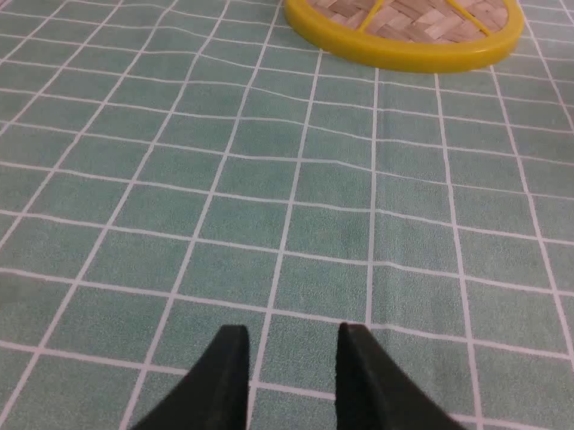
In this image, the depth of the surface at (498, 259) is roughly 11.4 inches.
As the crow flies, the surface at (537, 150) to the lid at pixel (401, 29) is 5.9 inches.
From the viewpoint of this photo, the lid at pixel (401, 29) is 17.4 inches away.
